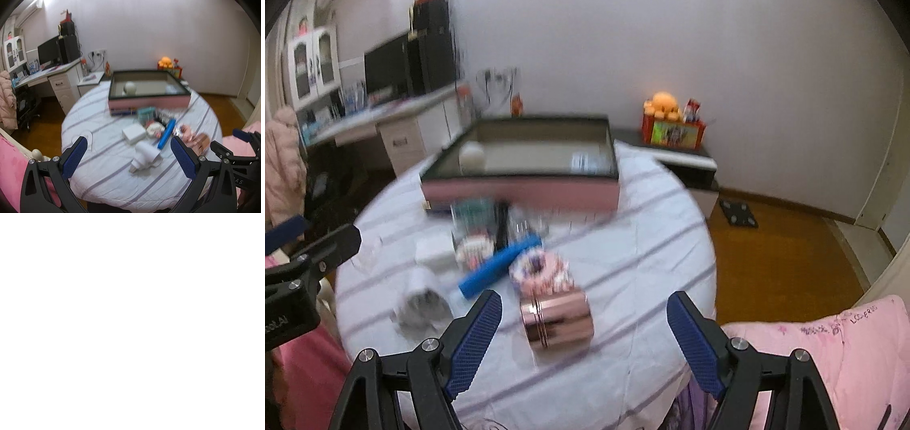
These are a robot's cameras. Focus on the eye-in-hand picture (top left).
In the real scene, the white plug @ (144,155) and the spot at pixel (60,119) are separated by 157.0 centimetres, point to point.
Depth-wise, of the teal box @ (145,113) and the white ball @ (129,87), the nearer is the teal box.
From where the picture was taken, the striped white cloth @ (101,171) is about 17.4 centimetres away.
